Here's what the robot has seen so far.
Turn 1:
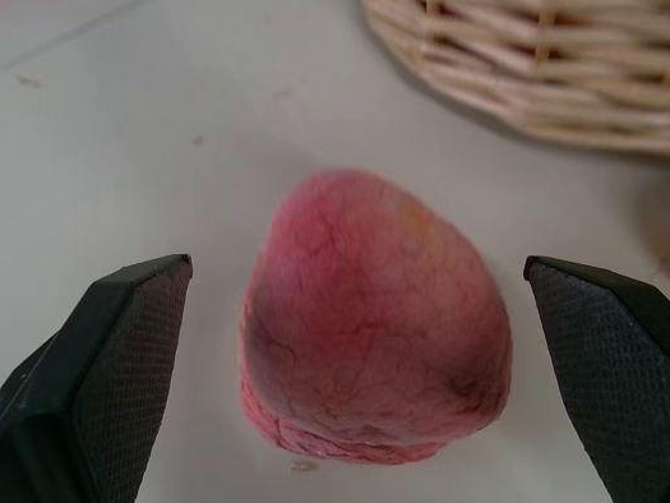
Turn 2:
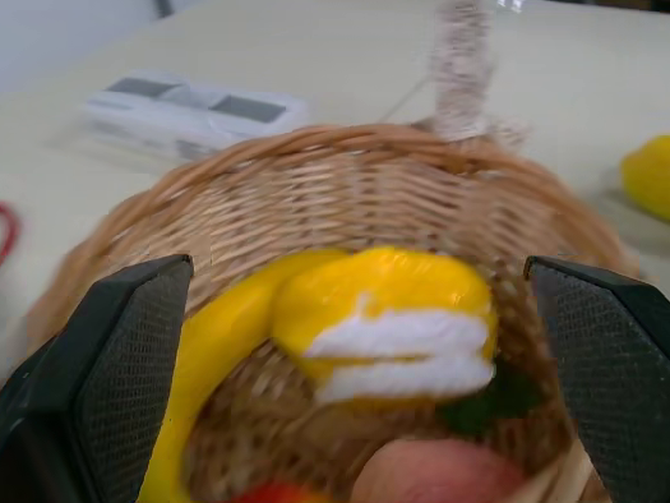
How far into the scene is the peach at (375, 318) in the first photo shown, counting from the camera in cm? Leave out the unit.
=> 9.0
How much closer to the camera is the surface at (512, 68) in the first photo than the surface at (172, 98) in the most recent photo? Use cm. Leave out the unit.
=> 26.1
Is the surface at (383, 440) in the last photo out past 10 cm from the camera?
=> Yes.
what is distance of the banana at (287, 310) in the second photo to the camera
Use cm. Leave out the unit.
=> 21.3
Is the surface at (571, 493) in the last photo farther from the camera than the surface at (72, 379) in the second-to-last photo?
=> Yes.
